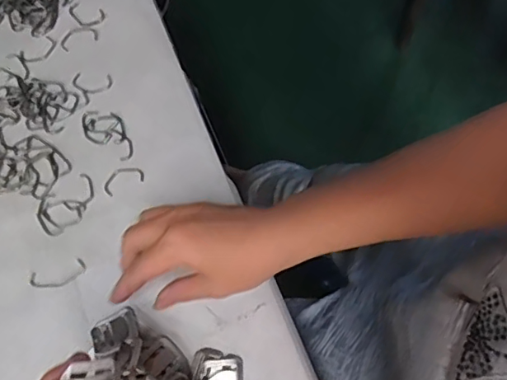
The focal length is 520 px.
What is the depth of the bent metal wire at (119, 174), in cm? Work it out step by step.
Edges: (103, 188), (142, 171)
Physical span ~ 3.6 cm
Span in pixels = sqrt((142 - 103)**2 + (188 - 171)**2) = 43 px
Distance = focal length * physical span / span in pixels = 520 * 3.6 / 43 = 43.5 cm
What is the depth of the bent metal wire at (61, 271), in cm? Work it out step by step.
Edges: (28, 280), (86, 269)
Physical span ~ 4.7 cm
Span in pixels = sqrt((86 - 28)**2 + (280 - 269)**2) = 59 px
Distance = focal length * physical span / span in pixels = 520 * 4.7 / 59 = 41.4 cm
